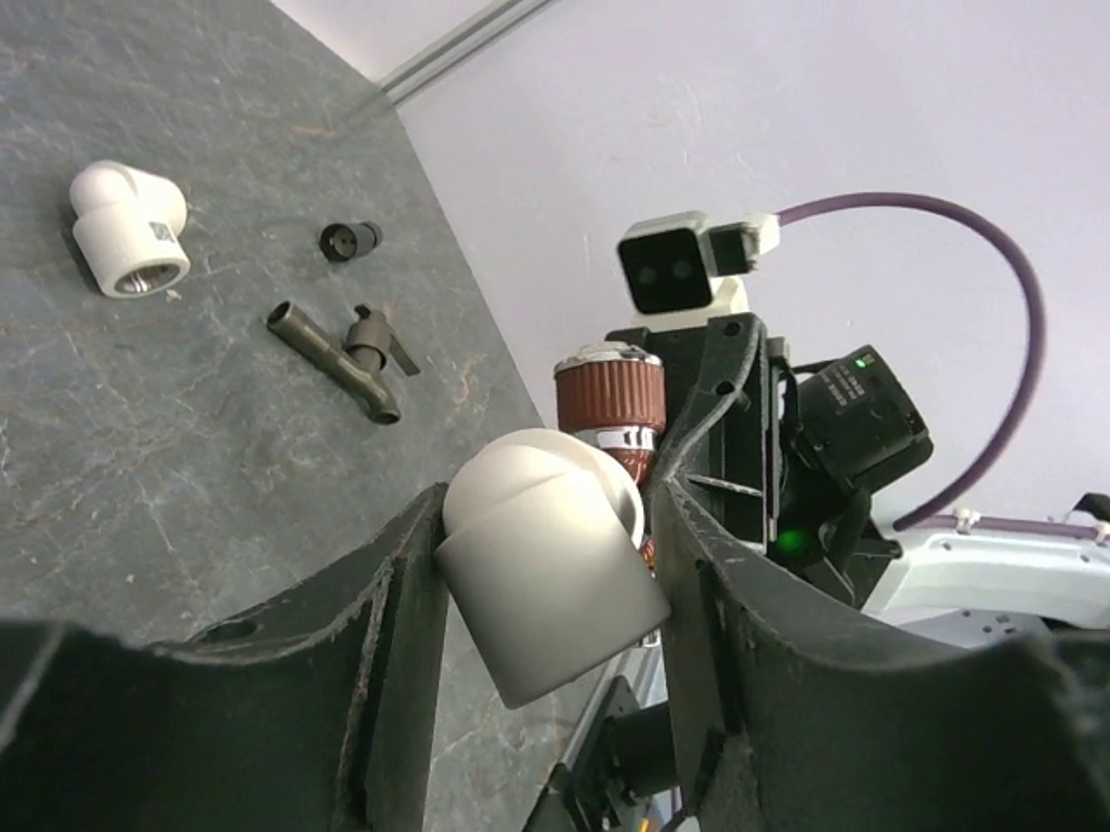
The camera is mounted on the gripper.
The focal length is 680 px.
A gripper closing on the held elbow at (521,598) needs an opening of about 3.9 cm.
The reddish-brown faucet at (611,392) sits 22.6 cm from the camera.
Seen from the camera, the dark grey faucet at (342,351) lies at a depth of 43.2 cm.
Comparing how far the loose elbow at (124,231) and the black cylinder at (349,240) are from the camera, the nearer is the loose elbow.
